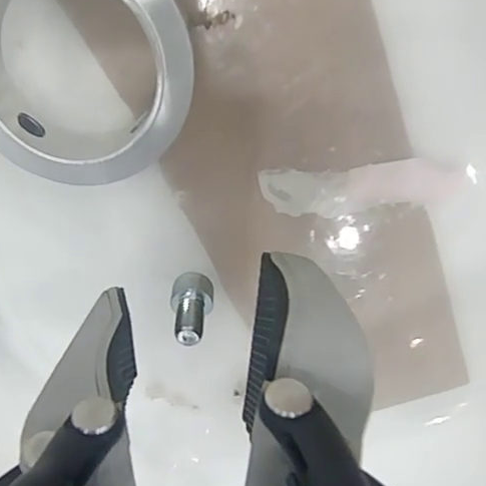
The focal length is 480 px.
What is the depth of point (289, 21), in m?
0.103
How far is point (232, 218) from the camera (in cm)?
13.4
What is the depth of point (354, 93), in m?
0.113
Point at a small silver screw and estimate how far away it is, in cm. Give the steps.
Location: (185, 312)
Opposite edges: (192, 272), (192, 346)
Span in pixels = 346 - 272 = 74 px
Real span ≈ 2.2 cm
Distance = focal length · real span / span in pixels = 480 · 2.2 / 74 = 14.3 cm
